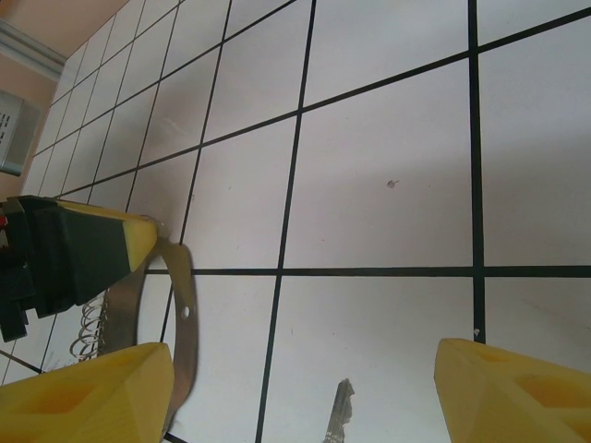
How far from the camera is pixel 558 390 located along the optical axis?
0.229 feet

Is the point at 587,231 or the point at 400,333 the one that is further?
the point at 400,333

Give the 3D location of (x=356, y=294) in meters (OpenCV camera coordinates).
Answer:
(0.028, 0.032, 0.166)

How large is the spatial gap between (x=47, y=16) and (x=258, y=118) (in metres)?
0.598

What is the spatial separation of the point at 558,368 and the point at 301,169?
0.159 m

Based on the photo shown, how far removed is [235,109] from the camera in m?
0.271

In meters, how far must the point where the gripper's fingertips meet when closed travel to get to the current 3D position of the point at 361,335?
0.072

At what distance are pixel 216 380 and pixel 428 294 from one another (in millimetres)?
129

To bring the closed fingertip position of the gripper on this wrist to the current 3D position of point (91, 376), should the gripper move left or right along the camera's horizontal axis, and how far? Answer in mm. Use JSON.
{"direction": "left", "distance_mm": 43}

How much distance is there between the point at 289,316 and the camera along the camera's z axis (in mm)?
186

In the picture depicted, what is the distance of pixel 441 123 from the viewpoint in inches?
6.42

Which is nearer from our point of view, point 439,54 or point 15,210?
point 439,54

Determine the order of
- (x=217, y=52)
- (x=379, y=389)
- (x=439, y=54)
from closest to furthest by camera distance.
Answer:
(x=379, y=389), (x=439, y=54), (x=217, y=52)

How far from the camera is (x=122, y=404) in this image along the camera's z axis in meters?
0.070

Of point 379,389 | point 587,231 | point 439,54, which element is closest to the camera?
point 587,231

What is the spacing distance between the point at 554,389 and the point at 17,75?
2.893 ft

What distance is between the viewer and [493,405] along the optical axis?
0.220 ft

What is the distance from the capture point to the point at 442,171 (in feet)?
0.514

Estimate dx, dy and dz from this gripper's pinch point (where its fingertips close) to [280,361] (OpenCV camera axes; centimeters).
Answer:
(-1.0, 3.4, 8.9)

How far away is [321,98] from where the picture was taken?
0.710 feet

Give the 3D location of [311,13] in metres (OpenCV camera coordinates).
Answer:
(0.011, -0.145, 0.247)

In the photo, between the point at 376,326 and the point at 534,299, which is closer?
the point at 534,299

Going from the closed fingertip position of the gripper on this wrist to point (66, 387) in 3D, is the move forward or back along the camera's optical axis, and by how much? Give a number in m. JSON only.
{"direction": "back", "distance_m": 0.022}

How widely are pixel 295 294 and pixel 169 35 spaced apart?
348 mm

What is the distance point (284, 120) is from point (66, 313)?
297 mm

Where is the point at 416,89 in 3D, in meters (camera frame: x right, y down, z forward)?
(0.059, -0.066, 0.177)

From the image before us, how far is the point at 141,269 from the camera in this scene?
0.952ft
